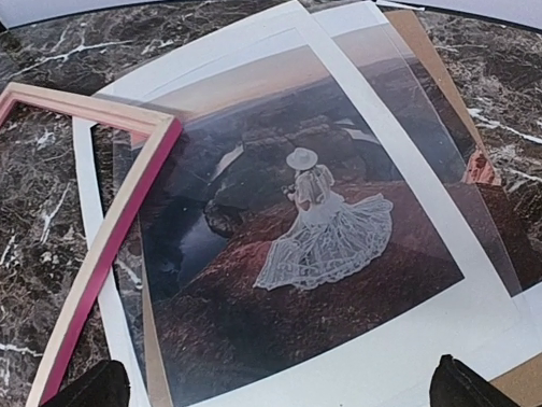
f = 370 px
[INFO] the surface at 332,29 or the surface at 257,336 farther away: the surface at 332,29
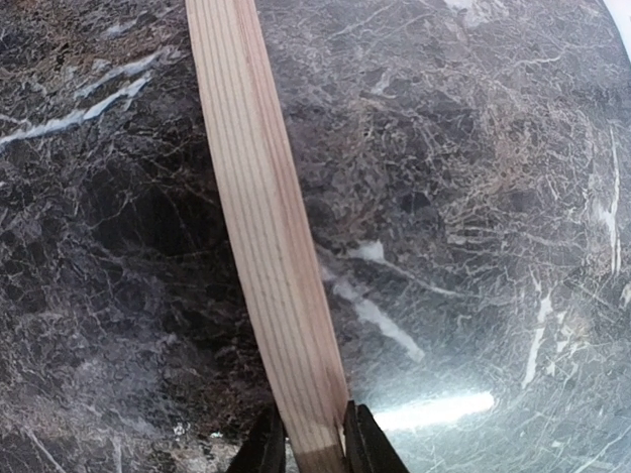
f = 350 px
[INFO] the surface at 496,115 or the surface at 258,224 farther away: the surface at 496,115
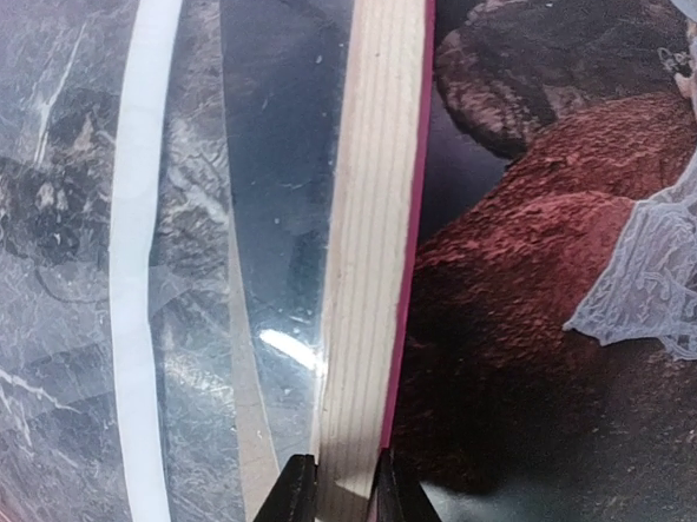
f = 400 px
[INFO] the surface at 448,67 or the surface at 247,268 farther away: the surface at 247,268
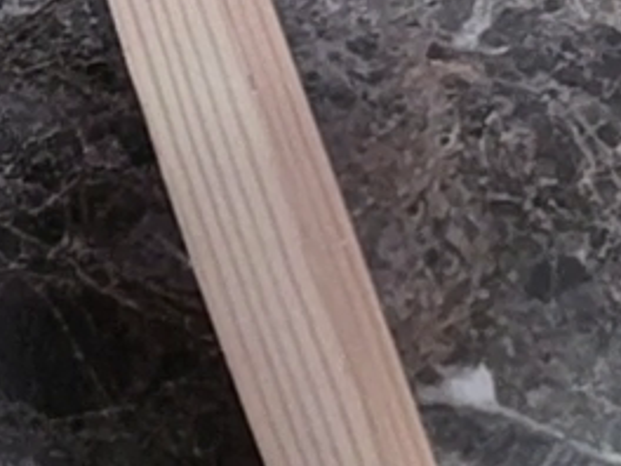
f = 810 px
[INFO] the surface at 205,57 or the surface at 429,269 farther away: the surface at 429,269
